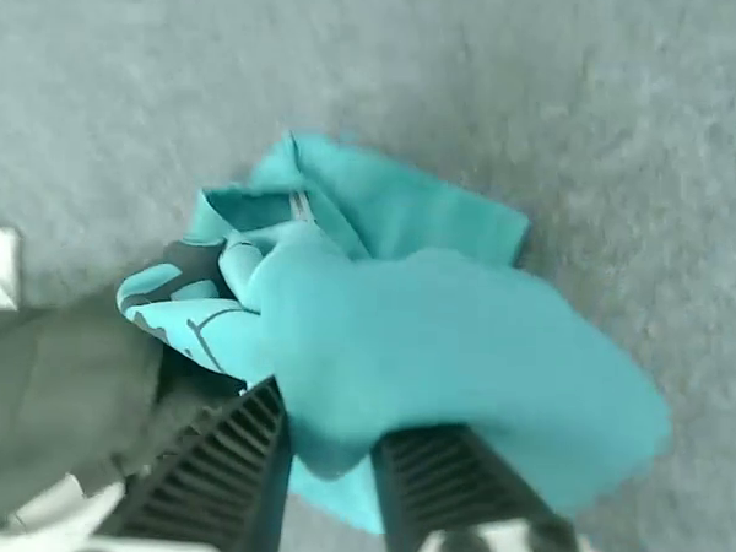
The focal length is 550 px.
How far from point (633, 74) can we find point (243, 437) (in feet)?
0.846

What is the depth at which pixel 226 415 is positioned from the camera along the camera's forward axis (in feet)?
0.353

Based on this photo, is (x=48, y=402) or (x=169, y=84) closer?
(x=48, y=402)

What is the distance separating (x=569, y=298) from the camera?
0.265 meters

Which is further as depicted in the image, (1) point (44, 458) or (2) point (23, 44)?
(2) point (23, 44)

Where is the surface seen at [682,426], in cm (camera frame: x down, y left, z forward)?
(6.9, -14.3, 25.6)

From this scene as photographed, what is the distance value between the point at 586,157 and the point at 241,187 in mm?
169

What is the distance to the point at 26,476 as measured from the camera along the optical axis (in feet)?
0.704

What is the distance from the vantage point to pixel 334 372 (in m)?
0.115

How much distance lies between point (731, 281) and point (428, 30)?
0.187 meters

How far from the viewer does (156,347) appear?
0.765 feet

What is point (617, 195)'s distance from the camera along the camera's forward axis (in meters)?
0.266

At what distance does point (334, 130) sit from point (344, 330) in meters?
0.188

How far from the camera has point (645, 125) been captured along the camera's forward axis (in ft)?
0.875

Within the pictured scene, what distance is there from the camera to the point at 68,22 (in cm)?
30.5

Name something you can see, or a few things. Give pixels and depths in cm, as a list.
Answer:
- dark shirt (54, 390): 22.6 cm
- teal shirt (433, 341): 11.7 cm

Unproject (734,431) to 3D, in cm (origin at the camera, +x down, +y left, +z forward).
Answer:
(7.0, -16.6, 25.4)

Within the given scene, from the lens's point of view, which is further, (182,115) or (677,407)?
(182,115)
